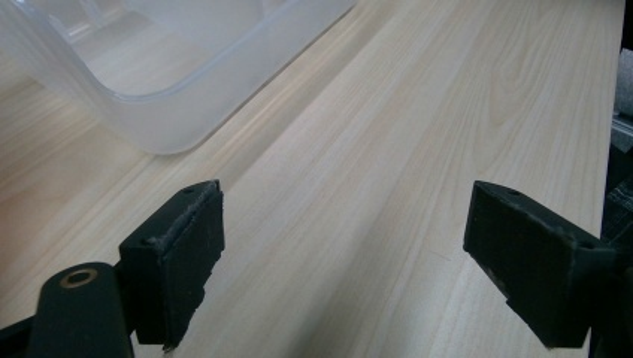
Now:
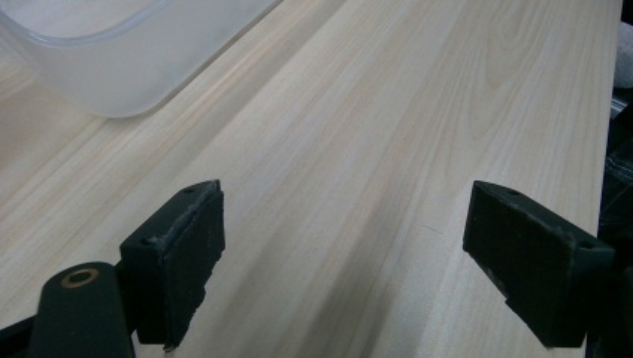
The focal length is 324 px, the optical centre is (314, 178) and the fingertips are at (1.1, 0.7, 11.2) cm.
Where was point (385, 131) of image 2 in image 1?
[396, 166]
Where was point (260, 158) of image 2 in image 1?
[285, 190]
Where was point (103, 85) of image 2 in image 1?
[159, 129]
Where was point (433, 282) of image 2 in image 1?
[440, 303]
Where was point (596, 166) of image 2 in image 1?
[596, 198]
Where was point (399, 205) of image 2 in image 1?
[409, 233]
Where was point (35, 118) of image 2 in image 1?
[98, 155]
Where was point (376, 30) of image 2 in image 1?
[389, 75]
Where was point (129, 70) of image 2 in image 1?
[180, 117]
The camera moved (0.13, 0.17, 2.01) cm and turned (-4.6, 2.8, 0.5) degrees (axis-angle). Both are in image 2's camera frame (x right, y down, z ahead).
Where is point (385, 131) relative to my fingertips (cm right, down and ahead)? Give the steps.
In image 1: (396, 166)
Lens distortion: small
With the camera's turn undone = (396, 166) rotated by (4.6, -2.8, -0.5) degrees = (380, 139)
Shift in y = 139 - 131 = 8 px, too small to triangulate
Depth by eye ≈ 16.4 cm
Right of the camera = (x - centre x) · depth / focal length = (385 - 314) · 16.4 / 324 = 3.6 cm
Down from the camera = (y - centre y) · depth / focal length = (131 - 178) · 16.4 / 324 = -2.4 cm
From the fingertips = (right, down, depth) - fingertips = (3.6, -2.4, 16.4) - (1.1, 0.7, 11.2) = (2.5, -3.1, 5.2) cm
If I closed now, would that point be between the fingertips? no
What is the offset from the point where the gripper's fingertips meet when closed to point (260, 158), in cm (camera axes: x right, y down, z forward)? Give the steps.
In image 1: (285, 190)
Lens distortion: small
With the camera's turn undone = (285, 190) rotated by (4.6, -2.8, -0.5) degrees = (269, 164)
Shift in x = 269 - 260 = 9 px, too small to triangulate
Depth by eye ≈ 14.8 cm
Right of the camera = (x - centre x) · depth / focal length = (260 - 314) · 14.8 / 324 = -2.5 cm
Down from the camera = (y - centre y) · depth / focal length = (158 - 178) · 14.8 / 324 = -0.9 cm
From the fingertips = (right, down, depth) - fingertips = (-2.5, -0.9, 14.8) - (1.1, 0.7, 11.2) = (-3.6, -1.6, 3.6) cm
If I closed now, would that point be between the fingertips? no
